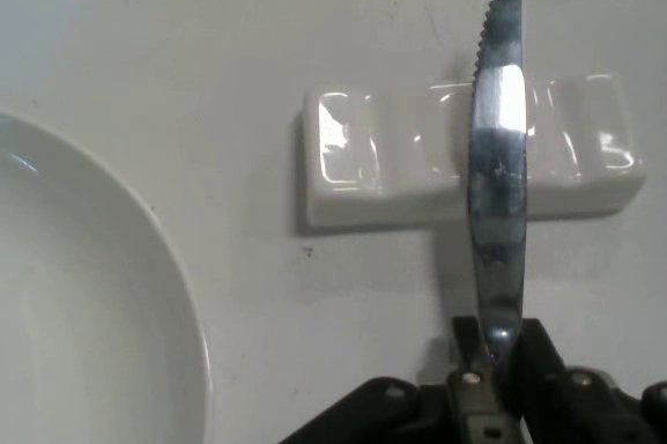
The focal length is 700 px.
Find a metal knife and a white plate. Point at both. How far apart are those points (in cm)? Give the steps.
Metal knife: at (498, 197), depth ~ 18.8 cm
White plate: at (82, 360), depth ~ 20.0 cm
Gap in the image plane ~ 12.5 cm
Depth gap = 20.0 - 18.8 = 1.2 cm
Straight-line distance = sqrt(gap in the image plane**2 + depth gap**2) = sqrt(12.5**2 + 1.2**2) = 12.6 cm
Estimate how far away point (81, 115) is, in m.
0.229
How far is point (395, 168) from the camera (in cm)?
20.7
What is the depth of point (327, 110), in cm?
21.3
